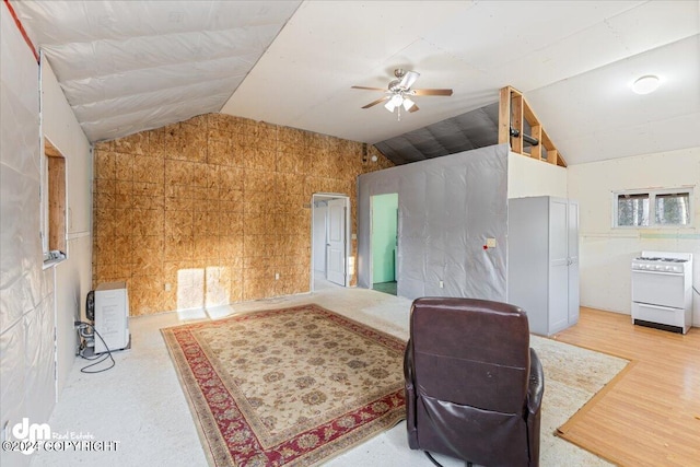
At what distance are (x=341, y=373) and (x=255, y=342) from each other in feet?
4.24

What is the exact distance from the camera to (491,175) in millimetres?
4465

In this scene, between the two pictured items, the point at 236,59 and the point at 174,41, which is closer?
the point at 174,41

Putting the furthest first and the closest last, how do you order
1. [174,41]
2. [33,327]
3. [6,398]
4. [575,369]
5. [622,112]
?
[622,112]
[575,369]
[174,41]
[33,327]
[6,398]

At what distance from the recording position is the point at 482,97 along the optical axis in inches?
184

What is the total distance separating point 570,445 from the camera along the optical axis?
6.52 feet

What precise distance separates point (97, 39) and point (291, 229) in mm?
4278

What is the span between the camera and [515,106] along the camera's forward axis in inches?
179

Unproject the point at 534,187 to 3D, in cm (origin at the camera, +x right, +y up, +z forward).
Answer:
(290, 72, 481)

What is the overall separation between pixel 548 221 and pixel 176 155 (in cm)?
563

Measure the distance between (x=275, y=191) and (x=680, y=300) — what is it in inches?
251

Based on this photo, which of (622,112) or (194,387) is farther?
(622,112)

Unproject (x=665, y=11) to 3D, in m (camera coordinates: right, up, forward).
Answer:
(2.85, 2.01, 2.76)

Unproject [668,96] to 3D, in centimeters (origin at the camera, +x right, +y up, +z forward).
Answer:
(404, 173, 387)

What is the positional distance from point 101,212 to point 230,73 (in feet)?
9.34

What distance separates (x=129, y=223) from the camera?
4.67 meters

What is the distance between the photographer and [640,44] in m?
3.24

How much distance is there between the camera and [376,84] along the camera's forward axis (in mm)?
4215

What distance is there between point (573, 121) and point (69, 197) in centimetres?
660

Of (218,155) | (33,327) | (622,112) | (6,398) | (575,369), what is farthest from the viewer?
(218,155)

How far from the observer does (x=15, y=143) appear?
5.35ft

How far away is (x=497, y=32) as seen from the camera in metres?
3.05

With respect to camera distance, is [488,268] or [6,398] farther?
[488,268]
